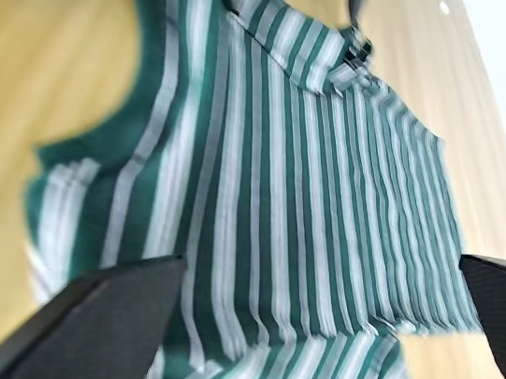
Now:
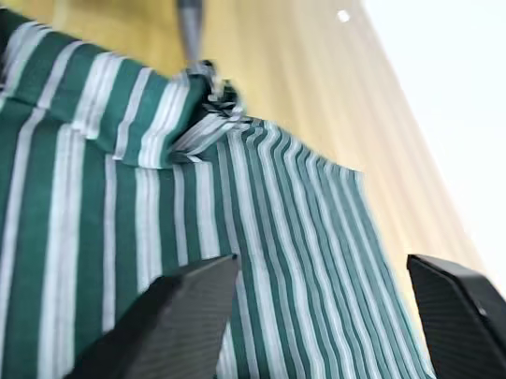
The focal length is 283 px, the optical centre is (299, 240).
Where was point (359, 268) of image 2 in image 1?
[433, 214]
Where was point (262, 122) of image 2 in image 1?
[377, 79]
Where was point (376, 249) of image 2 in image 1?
[448, 206]
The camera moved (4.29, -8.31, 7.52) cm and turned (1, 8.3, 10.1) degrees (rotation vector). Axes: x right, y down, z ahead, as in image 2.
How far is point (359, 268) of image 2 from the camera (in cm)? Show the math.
Same point in image 1: (433, 214)
Lens distortion: small
With the camera's turn undone = (433, 214) rotated by (-1, -8.3, -10.1) degrees = (380, 202)
Parallax in y = 202 - 268 = -66 px
Pixels from centre = 202 - 240 = -38 px
Depth = (focal length × move down - pixels from centre × move ahead) / parallax = (283 × (-8.31) - (-38) × 7.52) / (-66) = (-2351.73 - (-285.76)) / (-66) = -2065.97 / (-66) = 31.3 cm
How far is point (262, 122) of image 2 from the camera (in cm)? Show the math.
Same point in image 1: (377, 79)
Lens distortion: small
With the camera's turn undone = (377, 79) rotated by (-1, -8.3, -10.1) degrees = (306, 82)
Parallax in x = 306 - 262 = 44 px
Pixels from centre = 306 - 299 = 7 px
Depth = (focal length × move right - pixels from centre × move ahead) / parallax = (283 × 4.29 - 7 × 7.52) / 44 = (1214.07 - 52.64) / 44 = 1161.43 / 44 = 26.4 cm
